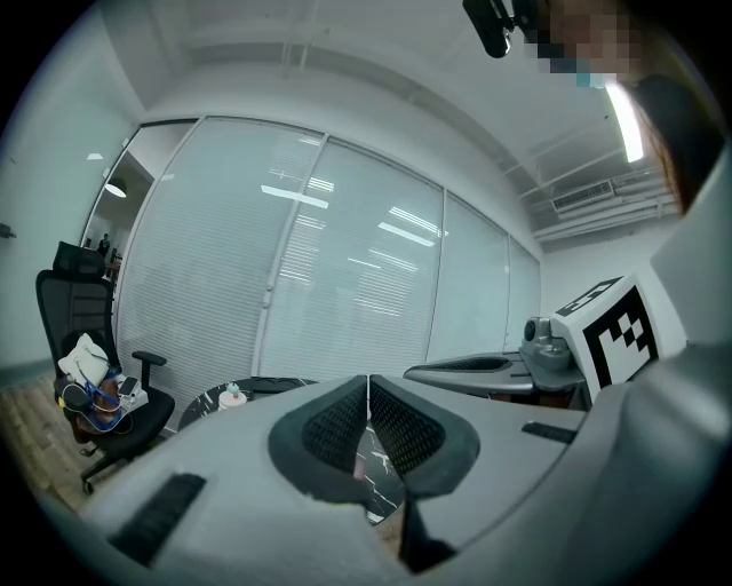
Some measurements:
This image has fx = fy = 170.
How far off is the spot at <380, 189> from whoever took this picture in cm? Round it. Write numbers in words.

one hundred fifteen centimetres

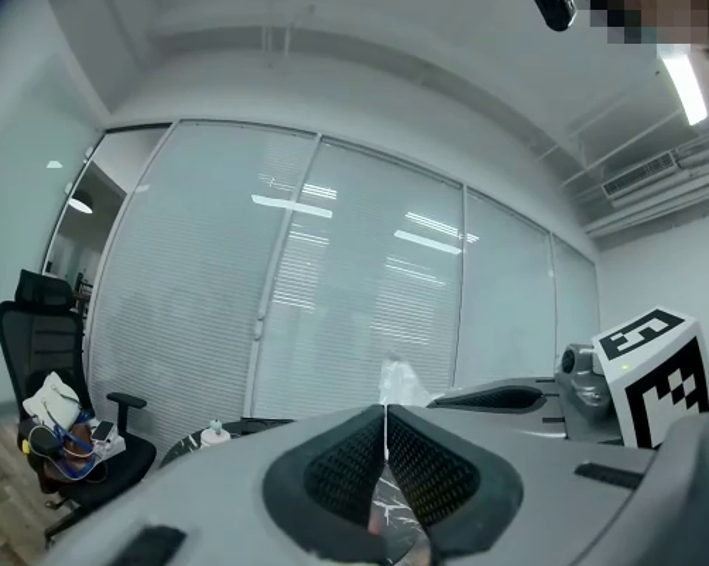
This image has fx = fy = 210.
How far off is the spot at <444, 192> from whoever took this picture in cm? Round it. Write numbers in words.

one hundred thirty-eight centimetres

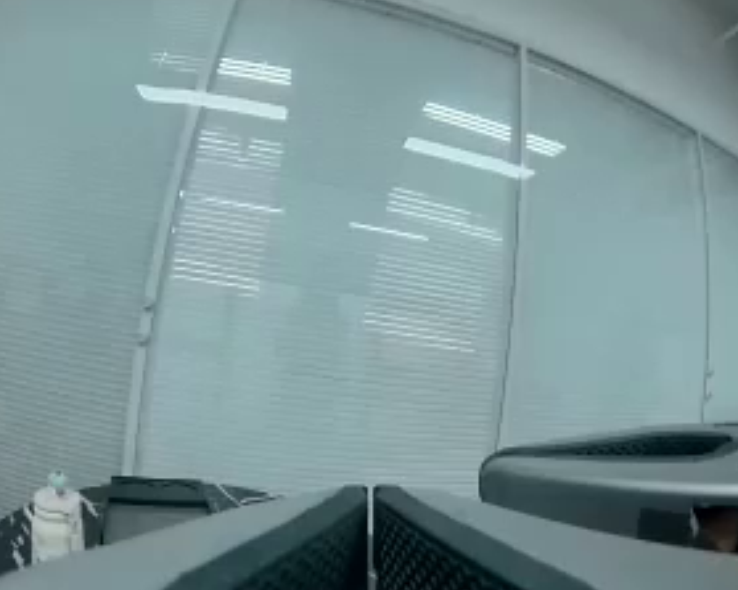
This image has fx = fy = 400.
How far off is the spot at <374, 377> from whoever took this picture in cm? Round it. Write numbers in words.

one hundred fourteen centimetres

